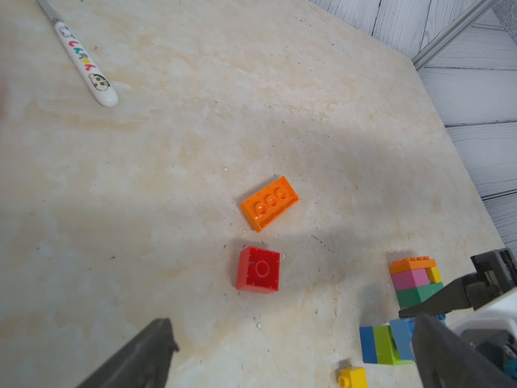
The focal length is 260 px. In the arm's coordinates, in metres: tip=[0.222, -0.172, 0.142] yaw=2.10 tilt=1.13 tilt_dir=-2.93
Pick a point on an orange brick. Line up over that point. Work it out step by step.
Orange brick: at (272, 201)
Where the gripper would land: (186, 340)
Error right in the picture ~ 0.060 m
Error up in the picture ~ 0.119 m
Picture right, in the arm's axes = (cos(yaw), sin(yaw)) = (cos(2.10), sin(2.10)) = (-0.505, 0.863)
Picture up, in the arm's axes = (-sin(yaw), cos(yaw)) = (-0.863, -0.505)
Move = error right * picture right + error up * picture up = 0.060 * (-0.505, 0.863) + 0.119 * (-0.863, -0.505) = (-0.133, -0.008) m
Target = tip + move = (0.222, -0.172) + (-0.133, -0.008) = (0.089, -0.180) m
Length of the move = sqrt((-0.133)**2 + (-0.008)**2) = 0.133 m
Lined up to begin with (within 0.02 m)? 0.133 >= 0.02, so no
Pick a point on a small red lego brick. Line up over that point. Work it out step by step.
Small red lego brick: at (259, 261)
Where the gripper would land: (186, 340)
Error right in the picture ~ 0.045 m
Error up in the picture ~ 0.055 m
Picture right, in the arm's axes = (cos(yaw), sin(yaw)) = (cos(2.10), sin(2.10)) = (-0.505, 0.863)
Picture up, in the arm's axes = (-sin(yaw), cos(yaw)) = (-0.863, -0.505)
Move = error right * picture right + error up * picture up = 0.045 * (-0.505, 0.863) + 0.055 * (-0.863, -0.505) = (-0.070, 0.011) m
Target = tip + move = (0.222, -0.172) + (-0.070, 0.011) = (0.152, -0.161) m
Length of the move = sqrt((-0.070)**2 + 0.011**2) = 0.071 m
Lined up to begin with (within 0.02 m)? 0.071 >= 0.02, so no
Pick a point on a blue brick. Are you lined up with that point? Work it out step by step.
Blue brick: at (366, 330)
Where the gripper would land: (186, 340)
Error right in the picture ~ 0.180 m
Error up in the picture ~ 0.012 m
Picture right, in the arm's axes = (cos(yaw), sin(yaw)) = (cos(2.10), sin(2.10)) = (-0.505, 0.863)
Picture up, in the arm's axes = (-sin(yaw), cos(yaw)) = (-0.863, -0.505)
Move = error right * picture right + error up * picture up = 0.180 * (-0.505, 0.863) + 0.012 * (-0.863, -0.505) = (-0.101, 0.149) m
Target = tip + move = (0.222, -0.172) + (-0.101, 0.149) = (0.121, -0.023) m
Length of the move = sqrt((-0.101)**2 + 0.149**2) = 0.180 m
Lined up (within 0.02 m)? 0.180 >= 0.02, so no
